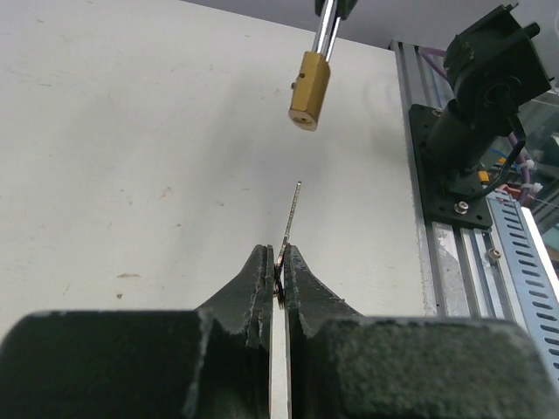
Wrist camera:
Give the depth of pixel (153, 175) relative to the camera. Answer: 317 millimetres
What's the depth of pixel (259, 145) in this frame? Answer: 366 millimetres
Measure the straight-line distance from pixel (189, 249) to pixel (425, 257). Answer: 210 millimetres
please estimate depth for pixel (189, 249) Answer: 275 millimetres
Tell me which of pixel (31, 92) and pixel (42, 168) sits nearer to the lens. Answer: pixel (42, 168)
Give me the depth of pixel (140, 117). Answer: 364 millimetres
